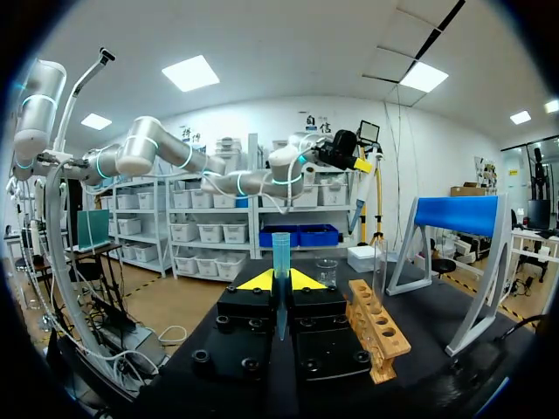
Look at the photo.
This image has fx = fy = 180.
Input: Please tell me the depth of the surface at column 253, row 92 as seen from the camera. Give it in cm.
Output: 231.9
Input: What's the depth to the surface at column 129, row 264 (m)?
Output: 2.316
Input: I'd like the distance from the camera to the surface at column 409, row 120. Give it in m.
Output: 2.337
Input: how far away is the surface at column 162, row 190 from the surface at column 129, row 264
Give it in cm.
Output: 158.6
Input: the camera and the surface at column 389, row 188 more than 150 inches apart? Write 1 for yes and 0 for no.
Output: 0
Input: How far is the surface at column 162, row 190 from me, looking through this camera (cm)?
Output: 235.3
